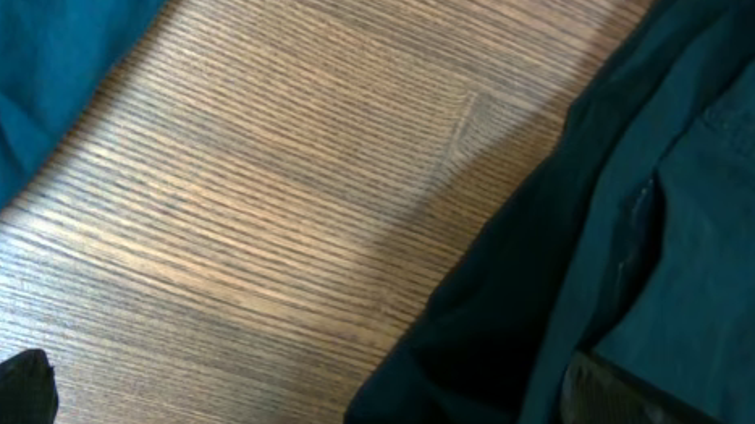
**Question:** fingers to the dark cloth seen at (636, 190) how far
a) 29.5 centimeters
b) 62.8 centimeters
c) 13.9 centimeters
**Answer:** c) 13.9 centimeters

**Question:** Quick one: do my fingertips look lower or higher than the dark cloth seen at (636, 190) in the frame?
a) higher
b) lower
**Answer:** b) lower

